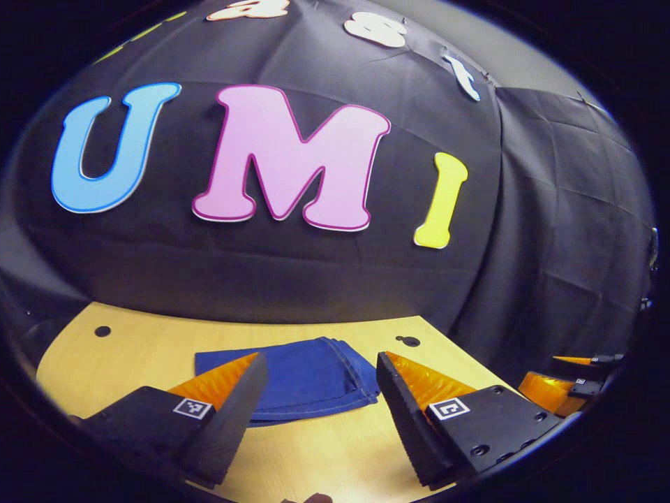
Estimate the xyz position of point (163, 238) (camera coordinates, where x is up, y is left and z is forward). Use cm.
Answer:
(3.2, 33.9, 34.9)

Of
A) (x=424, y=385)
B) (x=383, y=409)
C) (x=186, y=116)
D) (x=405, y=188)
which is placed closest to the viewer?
(x=424, y=385)

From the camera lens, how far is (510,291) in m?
0.666

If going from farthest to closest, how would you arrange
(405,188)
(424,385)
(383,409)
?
(405,188) > (383,409) > (424,385)

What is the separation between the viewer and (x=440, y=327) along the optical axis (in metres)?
0.806

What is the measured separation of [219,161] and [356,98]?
31.8 cm

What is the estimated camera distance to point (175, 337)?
428 millimetres

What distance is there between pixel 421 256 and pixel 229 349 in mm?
581

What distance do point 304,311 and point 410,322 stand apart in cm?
38.7

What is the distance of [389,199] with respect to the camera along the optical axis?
1.592 feet

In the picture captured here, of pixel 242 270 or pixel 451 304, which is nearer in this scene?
pixel 242 270

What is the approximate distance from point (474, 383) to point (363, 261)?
1.590ft

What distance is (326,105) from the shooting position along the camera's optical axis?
35.5 cm

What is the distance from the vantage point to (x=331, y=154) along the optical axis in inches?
15.61

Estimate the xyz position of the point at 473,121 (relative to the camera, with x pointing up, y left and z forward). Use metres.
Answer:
(0.480, -0.458, 0.505)

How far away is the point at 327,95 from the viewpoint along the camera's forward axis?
349 millimetres

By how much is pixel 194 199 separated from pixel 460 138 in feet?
2.287

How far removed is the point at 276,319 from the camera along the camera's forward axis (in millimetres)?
560

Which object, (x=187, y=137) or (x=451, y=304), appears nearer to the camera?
(x=187, y=137)

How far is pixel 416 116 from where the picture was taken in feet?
1.416

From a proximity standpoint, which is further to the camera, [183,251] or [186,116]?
[183,251]

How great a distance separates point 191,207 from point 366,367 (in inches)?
20.38

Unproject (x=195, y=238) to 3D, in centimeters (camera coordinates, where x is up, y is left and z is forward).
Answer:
(3.0, 27.2, 37.7)
